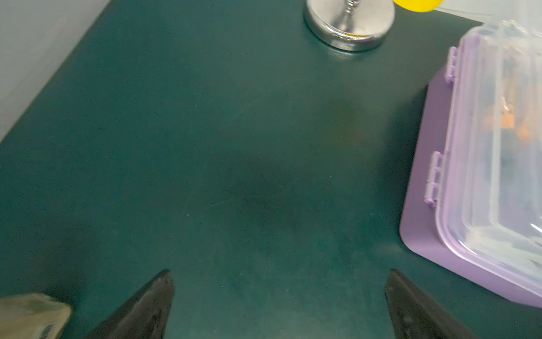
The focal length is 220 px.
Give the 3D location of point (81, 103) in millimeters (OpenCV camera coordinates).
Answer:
(-240, -79, 281)

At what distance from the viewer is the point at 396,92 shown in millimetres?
307

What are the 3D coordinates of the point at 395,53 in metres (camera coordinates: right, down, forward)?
(0.203, -0.176, 0.335)

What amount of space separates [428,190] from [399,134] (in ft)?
0.386

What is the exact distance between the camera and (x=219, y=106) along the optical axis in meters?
0.288

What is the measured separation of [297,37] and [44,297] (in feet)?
1.337

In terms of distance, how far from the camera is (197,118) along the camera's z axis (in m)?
0.281

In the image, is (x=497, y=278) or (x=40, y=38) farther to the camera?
(x=40, y=38)

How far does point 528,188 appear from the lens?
6.12 inches

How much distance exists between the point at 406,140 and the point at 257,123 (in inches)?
7.86

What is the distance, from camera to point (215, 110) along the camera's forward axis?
11.25 inches

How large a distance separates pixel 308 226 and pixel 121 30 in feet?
1.244

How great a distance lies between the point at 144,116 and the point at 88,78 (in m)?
0.099

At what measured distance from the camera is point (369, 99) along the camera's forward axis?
302mm

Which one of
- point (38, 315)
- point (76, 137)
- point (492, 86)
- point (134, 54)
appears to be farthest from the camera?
point (134, 54)

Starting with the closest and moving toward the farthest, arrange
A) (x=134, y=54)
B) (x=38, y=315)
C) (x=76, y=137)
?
(x=38, y=315) → (x=76, y=137) → (x=134, y=54)

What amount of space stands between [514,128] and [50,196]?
1.491 ft

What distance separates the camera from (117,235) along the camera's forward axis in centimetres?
23.0

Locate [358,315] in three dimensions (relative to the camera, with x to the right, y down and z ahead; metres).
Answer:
(0.086, 0.133, 0.210)

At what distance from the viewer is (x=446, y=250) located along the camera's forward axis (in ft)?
0.603

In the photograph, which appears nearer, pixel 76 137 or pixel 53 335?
pixel 53 335

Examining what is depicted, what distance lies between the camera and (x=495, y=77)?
198mm

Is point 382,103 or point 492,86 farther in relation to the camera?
point 382,103
